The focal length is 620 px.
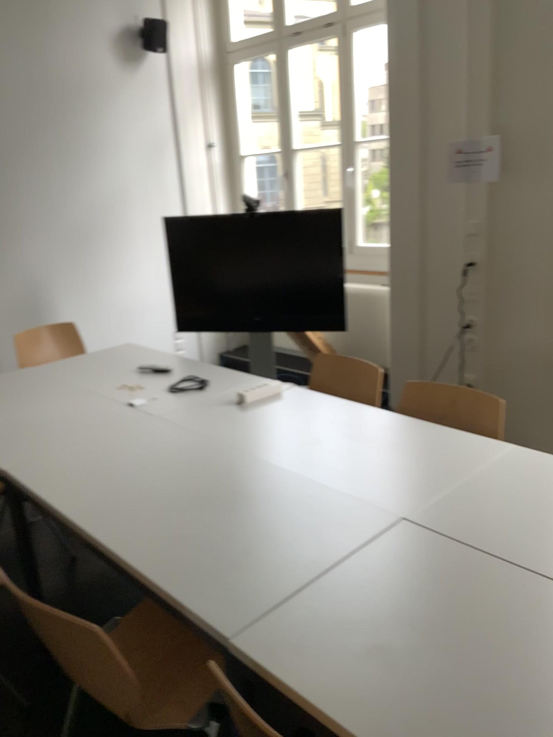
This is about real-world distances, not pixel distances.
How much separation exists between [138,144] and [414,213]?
2.40 metres

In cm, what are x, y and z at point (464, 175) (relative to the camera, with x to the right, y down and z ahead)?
(101, -99, 332)

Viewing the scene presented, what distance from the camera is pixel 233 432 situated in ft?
7.40

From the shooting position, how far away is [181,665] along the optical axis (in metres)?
1.60

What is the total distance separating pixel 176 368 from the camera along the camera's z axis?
3.10 m

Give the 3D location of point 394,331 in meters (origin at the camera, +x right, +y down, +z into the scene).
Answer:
(0.75, -0.18, 3.90)

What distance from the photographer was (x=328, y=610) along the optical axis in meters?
1.29

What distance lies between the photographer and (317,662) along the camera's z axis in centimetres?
116

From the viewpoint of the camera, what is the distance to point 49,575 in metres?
2.64

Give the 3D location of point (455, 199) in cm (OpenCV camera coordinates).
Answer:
(100, -90, 343)

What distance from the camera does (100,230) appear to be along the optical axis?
474 centimetres

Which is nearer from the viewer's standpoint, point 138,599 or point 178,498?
point 178,498

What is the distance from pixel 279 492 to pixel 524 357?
2102mm

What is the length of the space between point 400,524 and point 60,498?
38.9 inches

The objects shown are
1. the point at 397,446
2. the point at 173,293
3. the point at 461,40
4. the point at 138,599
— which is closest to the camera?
the point at 397,446

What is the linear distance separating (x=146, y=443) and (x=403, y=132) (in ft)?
7.87

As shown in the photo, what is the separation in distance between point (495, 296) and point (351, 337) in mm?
1506

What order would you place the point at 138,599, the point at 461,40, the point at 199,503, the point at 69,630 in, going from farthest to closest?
the point at 461,40, the point at 138,599, the point at 199,503, the point at 69,630

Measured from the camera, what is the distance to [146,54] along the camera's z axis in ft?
15.7

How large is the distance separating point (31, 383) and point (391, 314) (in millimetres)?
2145

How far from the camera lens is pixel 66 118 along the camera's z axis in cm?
441

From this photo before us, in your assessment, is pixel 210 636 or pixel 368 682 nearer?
pixel 368 682

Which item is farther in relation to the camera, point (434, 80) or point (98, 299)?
point (98, 299)
